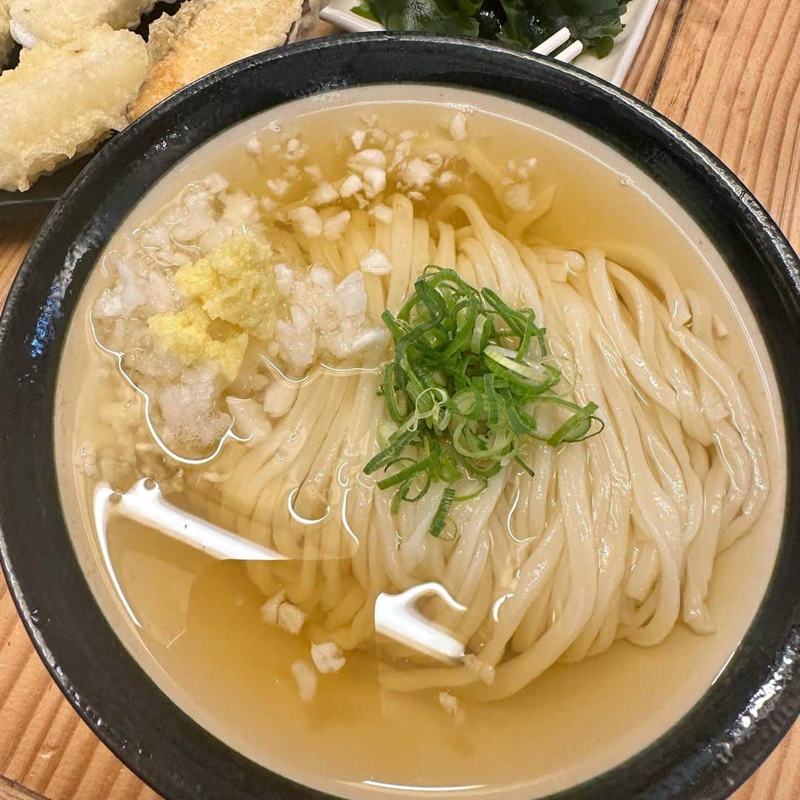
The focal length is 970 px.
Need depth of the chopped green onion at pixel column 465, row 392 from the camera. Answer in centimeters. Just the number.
22.8

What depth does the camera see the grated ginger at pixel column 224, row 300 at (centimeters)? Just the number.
23.5

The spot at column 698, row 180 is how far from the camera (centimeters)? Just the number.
24.0

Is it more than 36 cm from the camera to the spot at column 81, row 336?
no

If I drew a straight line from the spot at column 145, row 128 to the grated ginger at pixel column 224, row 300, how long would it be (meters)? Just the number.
0.048

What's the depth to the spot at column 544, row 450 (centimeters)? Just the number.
23.6

